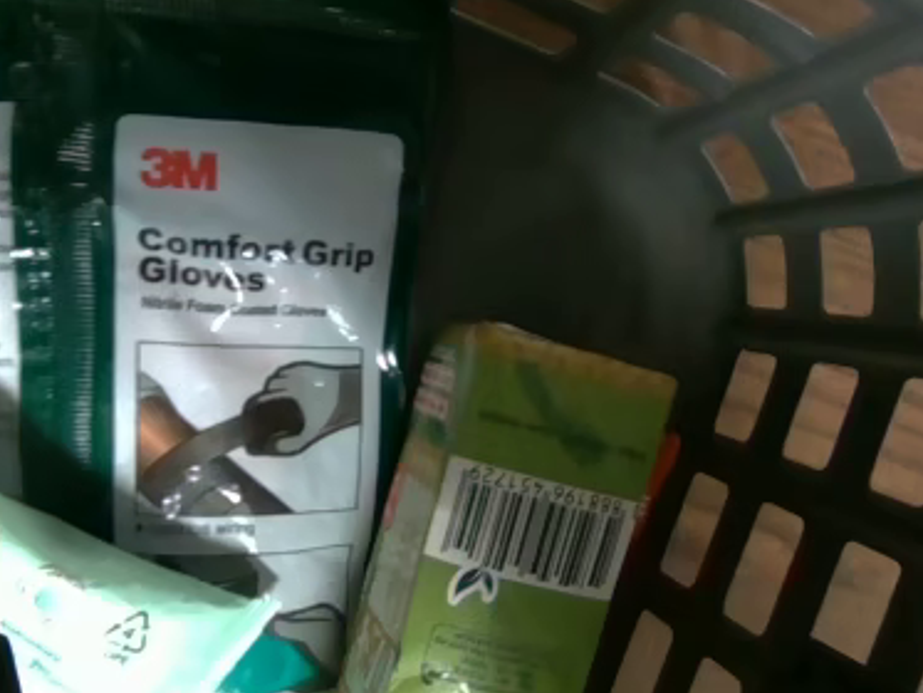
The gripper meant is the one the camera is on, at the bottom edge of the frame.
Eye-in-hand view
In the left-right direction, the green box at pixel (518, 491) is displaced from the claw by 25 millimetres right.
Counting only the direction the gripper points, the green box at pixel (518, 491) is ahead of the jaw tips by 53 millimetres.
